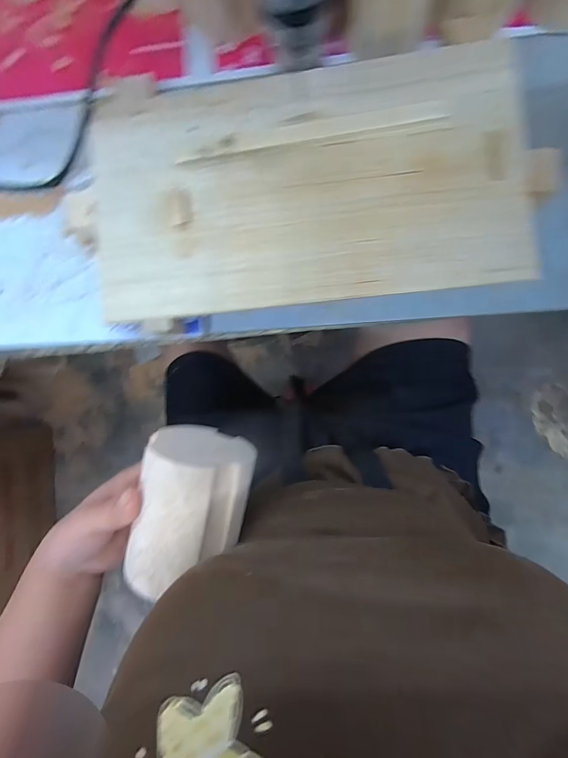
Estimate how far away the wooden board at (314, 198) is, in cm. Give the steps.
Edges: (96, 204), (527, 159)
True span ≈ 39.2 cm
Apparent span = √((527 − 96)² + (204 − 159)²) = 433 px
Focal length ≈ 340 px
Depth = focal length × true span / apparent span = 340 × 39.2 / 433 = 30.8 cm
